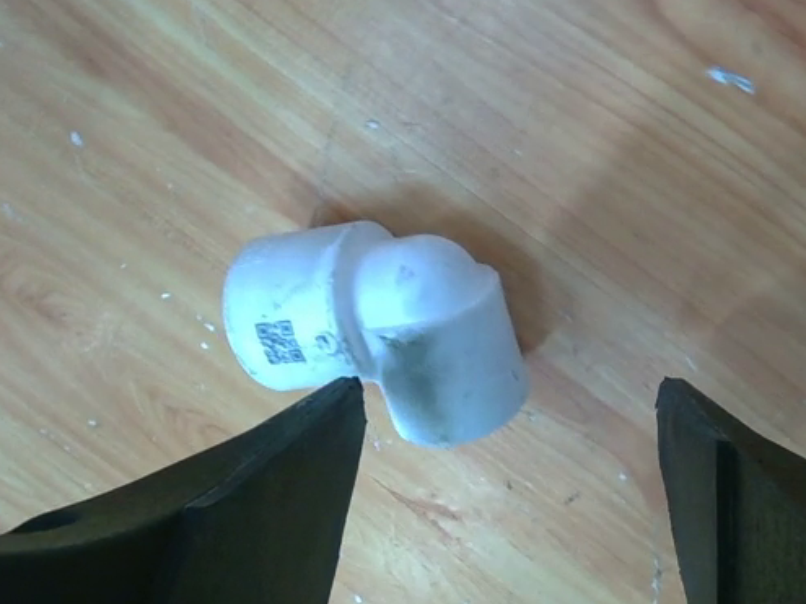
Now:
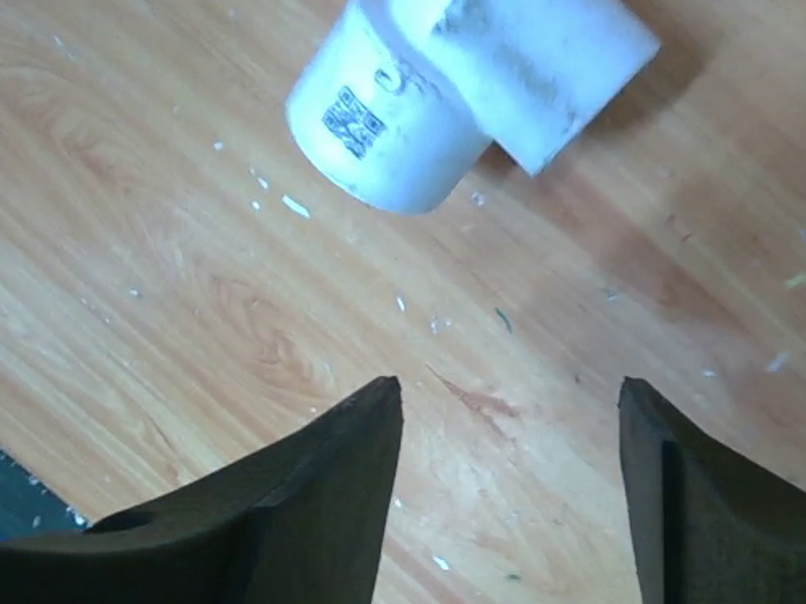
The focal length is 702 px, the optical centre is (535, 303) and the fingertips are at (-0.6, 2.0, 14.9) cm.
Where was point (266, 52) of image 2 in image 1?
[204, 218]
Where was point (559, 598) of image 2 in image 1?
out of view
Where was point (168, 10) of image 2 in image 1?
[111, 182]
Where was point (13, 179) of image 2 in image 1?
out of view
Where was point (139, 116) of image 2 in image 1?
[88, 271]
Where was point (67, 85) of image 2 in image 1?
[17, 244]
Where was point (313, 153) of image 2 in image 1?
[238, 347]
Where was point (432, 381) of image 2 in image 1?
[380, 492]
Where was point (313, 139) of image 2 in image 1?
[242, 335]
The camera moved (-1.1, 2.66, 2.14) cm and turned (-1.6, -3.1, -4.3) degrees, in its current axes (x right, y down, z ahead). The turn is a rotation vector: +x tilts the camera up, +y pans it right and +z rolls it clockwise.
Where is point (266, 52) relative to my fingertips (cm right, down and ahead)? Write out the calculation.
Match in image 1: (204, 218)
Lens distortion: small
With the camera's turn undone = (204, 218) rotated by (1.6, 3.1, 4.3) degrees = (256, 178)
Parallax in y = 178 − 52 = 126 px
Pixels from centre = 178 − 303 = -125 px
Depth = (focal length × move down − pixels from centre × move ahead) / parallax = (702 × 2.66 − (-125) × 2.14) / 126 = (1867.32 − (-267.5)) / 126 = 2134.82 / 126 = 16.9 cm
Right of the camera = (x − centre x) × depth / focal length = (266 − 535) × 16.9 / 702 = -6.5 cm
Down from the camera = (y − centre y) × depth / focal length = (52 − 303) × 16.9 / 702 = -6.0 cm
Offset = (right, down, depth) − fingertips = (-6.5, -6.0, 16.9) − (-0.6, 2.0, 14.9) = (-5.9, -8.0, 2.0) cm
Would closing now pinch that exact spot? no
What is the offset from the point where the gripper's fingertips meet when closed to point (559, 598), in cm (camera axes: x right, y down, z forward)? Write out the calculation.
Match in image 1: out of view, so can't triangulate
Depth by eye ≈ 22.0 cm
Right of the camera = (x − centre x) × depth / focal length = (559 − 535) × 22.0 / 702 = 0.8 cm
Down from the camera = (y − centre y) × depth / focal length = (598 − 303) × 22.0 / 702 = 9.2 cm
Offset = (right, down, depth) − fingertips = (0.8, 9.2, 22.0) − (-0.6, 2.0, 14.9) = (1.4, 7.2, 7.1) cm
Would closing now pinch that exact spot? no
